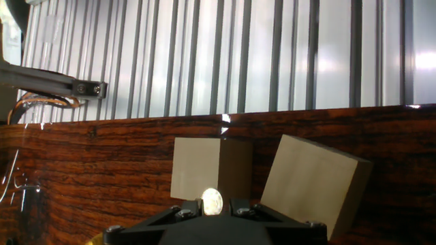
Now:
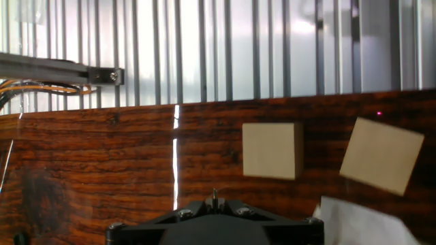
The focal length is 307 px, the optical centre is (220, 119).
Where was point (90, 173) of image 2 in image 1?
[68, 185]
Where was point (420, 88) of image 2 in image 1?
[384, 106]
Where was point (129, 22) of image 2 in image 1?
[116, 39]
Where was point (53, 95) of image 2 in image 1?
[54, 108]
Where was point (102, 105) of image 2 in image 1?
[87, 118]
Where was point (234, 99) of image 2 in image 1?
[192, 114]
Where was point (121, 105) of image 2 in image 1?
[100, 118]
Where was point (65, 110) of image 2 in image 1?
[60, 122]
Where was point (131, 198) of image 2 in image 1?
[95, 214]
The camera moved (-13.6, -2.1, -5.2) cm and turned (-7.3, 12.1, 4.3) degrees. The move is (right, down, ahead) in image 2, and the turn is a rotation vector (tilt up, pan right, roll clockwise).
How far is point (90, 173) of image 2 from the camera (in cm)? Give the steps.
Same point in image 1: (68, 185)
Lens distortion: small
Corrected for the turn = (68, 185) rotated by (7.3, -12.1, -4.3) degrees = (-14, 166)
Disparity in x = -14 − 90 = -104 px
Pixels from centre = -14 − 220 = -234 px
Depth = (focal length × move right − pixels from centre × move ahead) / disparity = (307 × (-13.6) − (-234) × (-5.2)) / (-104) = (-4175.2 − 1216.8) / (-104) = -5392 / (-104) = 51.8 cm
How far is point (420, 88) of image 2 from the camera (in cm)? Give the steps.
Same point in image 1: (384, 106)
Lens distortion: small
Corrected for the turn = (384, 106) rotated by (7.3, -12.1, -4.3) degrees = (307, 60)
Disparity in x = 307 − 420 = -113 px
Pixels from centre = 307 − 220 = 87 px
Depth = (focal length × move right − pixels from centre × move ahead) / disparity = (307 × (-13.6) − 87 × (-5.2)) / (-113) = (-4175.2 − (-452.4)) / (-113) = -3722.8 / (-113) = 32.9 cm
